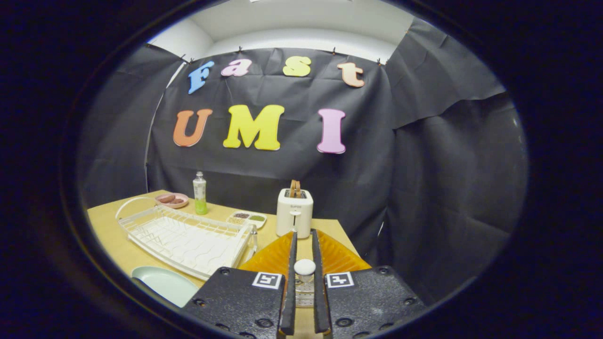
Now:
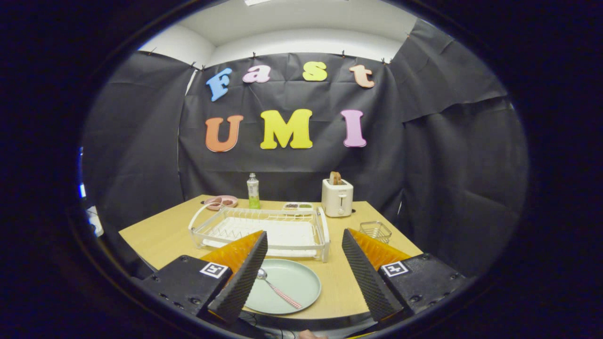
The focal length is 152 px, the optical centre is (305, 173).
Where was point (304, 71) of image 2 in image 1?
[285, 65]
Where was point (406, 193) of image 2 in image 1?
[390, 214]
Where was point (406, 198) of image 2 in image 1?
[389, 220]
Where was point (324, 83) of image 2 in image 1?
[305, 79]
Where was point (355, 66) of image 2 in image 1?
[344, 63]
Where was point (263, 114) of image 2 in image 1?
[231, 108]
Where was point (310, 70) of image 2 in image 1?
[292, 65]
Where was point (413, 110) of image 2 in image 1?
[407, 114]
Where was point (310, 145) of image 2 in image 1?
[277, 146]
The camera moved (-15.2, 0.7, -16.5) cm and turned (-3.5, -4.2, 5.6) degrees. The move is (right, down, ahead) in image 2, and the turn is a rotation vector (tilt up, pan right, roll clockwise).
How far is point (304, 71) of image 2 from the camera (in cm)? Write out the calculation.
In image 1: (285, 65)
Lens distortion: too large to triangulate
Depth ≈ 93.4 cm
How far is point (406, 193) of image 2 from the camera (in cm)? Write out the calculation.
In image 1: (390, 214)
Lens distortion: too large to triangulate
Depth ≈ 92.7 cm
